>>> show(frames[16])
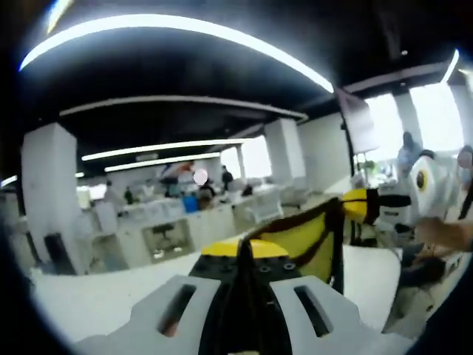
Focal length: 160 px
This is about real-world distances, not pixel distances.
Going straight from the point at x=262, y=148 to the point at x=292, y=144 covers 1.68 m.
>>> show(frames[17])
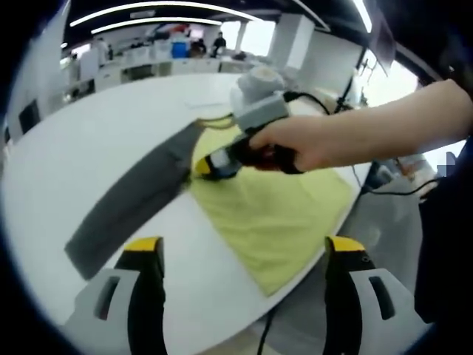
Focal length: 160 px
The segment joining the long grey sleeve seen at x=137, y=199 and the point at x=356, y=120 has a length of 0.33 m.
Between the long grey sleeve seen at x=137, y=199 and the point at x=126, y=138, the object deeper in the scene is the point at x=126, y=138.
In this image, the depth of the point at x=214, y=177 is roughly 0.30 m.
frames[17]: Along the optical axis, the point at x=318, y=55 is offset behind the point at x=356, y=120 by 3.34 m.
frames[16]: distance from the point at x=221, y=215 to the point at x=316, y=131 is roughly 4.19 m
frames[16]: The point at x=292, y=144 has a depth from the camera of 4.60 m.
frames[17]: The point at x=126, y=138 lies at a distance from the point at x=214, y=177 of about 0.27 m.
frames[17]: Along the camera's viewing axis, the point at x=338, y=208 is 0.31 m out.
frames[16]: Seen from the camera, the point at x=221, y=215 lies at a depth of 2.57 m.
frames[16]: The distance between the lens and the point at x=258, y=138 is 6.12 m.
